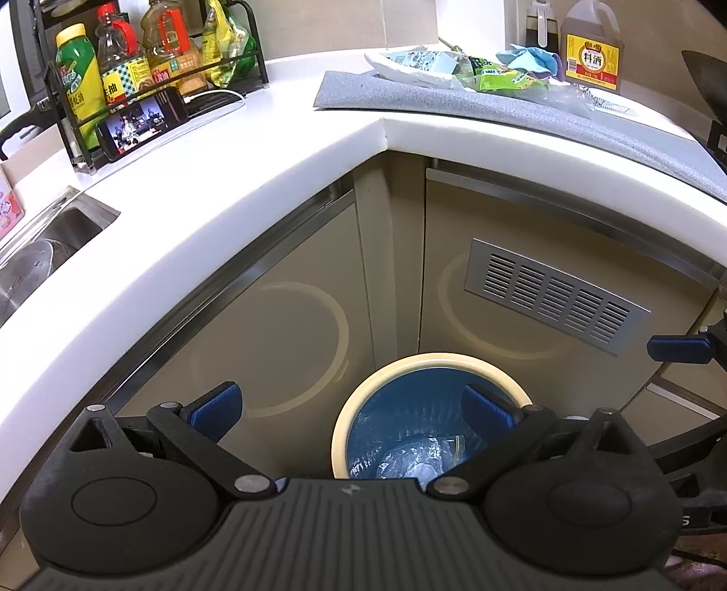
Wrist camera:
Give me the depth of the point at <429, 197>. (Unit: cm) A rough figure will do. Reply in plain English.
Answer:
The estimated depth of the point at <429, 197> from the camera is 37 cm.
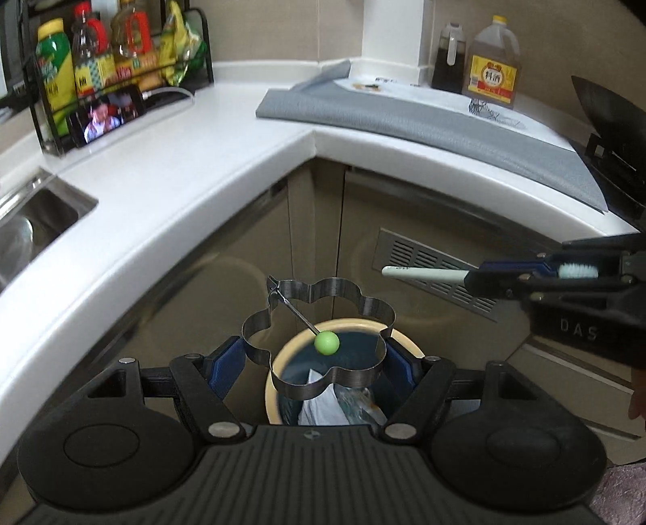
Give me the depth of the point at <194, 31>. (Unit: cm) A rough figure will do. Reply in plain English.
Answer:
The estimated depth of the point at <194, 31> from the camera is 49 cm.
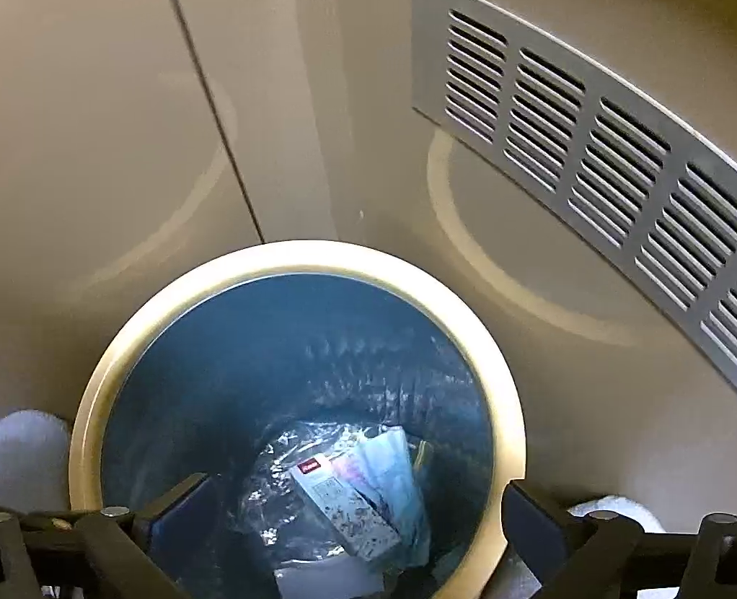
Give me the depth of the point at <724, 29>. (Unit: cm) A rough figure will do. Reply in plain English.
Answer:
The estimated depth of the point at <724, 29> from the camera is 12 cm.
